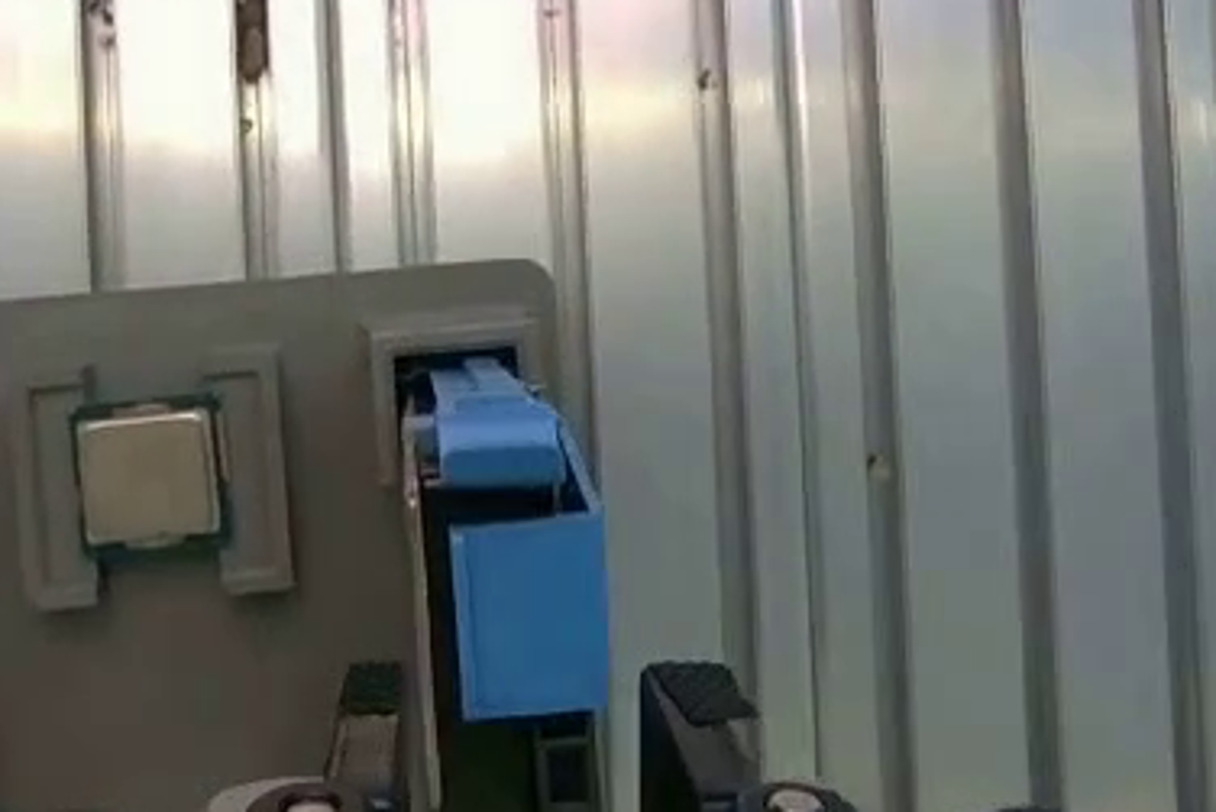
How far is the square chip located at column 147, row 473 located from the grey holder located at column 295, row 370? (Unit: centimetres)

4.4 centimetres

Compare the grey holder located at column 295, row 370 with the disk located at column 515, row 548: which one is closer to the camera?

The disk

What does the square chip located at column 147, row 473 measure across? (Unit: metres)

0.033 metres

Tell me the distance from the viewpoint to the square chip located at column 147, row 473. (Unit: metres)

0.308 metres

